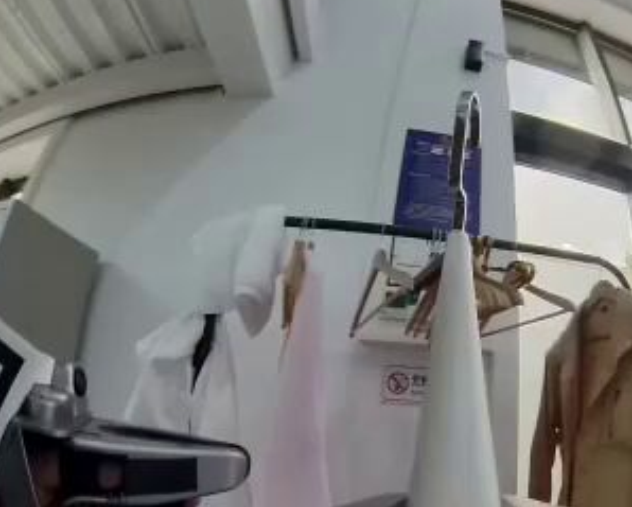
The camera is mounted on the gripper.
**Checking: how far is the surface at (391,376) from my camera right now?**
Roughly 89 centimetres.

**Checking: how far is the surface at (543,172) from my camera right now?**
Roughly 144 centimetres.

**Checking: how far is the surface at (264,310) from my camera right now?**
Roughly 68 centimetres.

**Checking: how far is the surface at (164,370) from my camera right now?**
Roughly 63 centimetres.

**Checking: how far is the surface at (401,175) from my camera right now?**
Roughly 118 centimetres.

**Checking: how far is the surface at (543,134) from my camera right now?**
Roughly 144 centimetres.

